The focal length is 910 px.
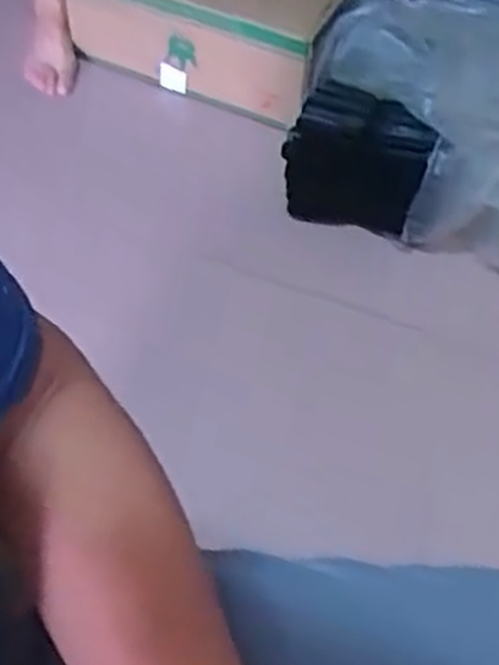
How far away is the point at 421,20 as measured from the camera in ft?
4.093

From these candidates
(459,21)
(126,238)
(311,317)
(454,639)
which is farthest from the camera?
(126,238)

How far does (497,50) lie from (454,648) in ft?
3.024

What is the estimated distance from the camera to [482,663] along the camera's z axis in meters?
0.472

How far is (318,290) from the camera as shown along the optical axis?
1.339 meters

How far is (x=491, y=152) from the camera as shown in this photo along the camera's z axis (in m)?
1.173

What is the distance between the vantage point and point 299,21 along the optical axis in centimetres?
128.3

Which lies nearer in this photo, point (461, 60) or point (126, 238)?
point (461, 60)

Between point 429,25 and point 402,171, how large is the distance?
20.8 cm

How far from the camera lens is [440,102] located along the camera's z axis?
126.5 centimetres

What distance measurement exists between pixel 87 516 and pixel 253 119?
43.37 inches

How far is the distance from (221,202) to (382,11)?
0.404m

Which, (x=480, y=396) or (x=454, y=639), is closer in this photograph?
(x=454, y=639)

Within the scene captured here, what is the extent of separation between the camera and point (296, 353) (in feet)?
4.606

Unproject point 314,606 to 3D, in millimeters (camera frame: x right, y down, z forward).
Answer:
(37, 152, 511)

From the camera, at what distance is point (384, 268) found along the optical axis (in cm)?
128.9

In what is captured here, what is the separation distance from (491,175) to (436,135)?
9.7 centimetres

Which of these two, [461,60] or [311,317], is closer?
[461,60]

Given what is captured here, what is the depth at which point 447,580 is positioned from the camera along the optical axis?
498 mm

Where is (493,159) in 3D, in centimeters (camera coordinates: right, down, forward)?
(31.6, -22.4, 116.6)

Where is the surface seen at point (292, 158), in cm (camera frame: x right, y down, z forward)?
(6.4, -25.7, 133.7)

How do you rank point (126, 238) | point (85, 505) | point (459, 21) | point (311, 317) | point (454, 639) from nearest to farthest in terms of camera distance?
point (85, 505), point (454, 639), point (459, 21), point (311, 317), point (126, 238)

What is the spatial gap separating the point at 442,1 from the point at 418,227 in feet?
1.023
